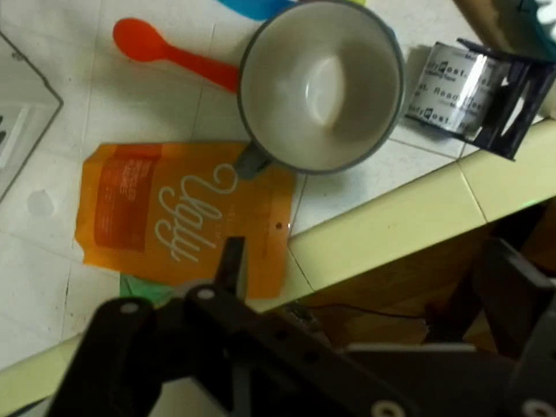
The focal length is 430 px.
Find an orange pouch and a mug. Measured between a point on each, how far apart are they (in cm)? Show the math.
Orange pouch: at (185, 215), depth ≈ 35.5 cm
Mug: at (319, 86), depth ≈ 30.4 cm
Gap in the image plane ≈ 14.2 cm
Depth gap = 35.5 - 30.4 = 5.1 cm
Straight-line distance = √(gap in the image plane² + depth gap²) = √(14.2² + 5.1²) = 15.1 cm
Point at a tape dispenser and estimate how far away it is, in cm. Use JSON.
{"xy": [476, 95], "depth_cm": 28.1}
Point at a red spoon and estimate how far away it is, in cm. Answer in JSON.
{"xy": [155, 46], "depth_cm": 36.2}
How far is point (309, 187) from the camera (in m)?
0.355
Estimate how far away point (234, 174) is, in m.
0.360
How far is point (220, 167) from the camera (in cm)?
36.0
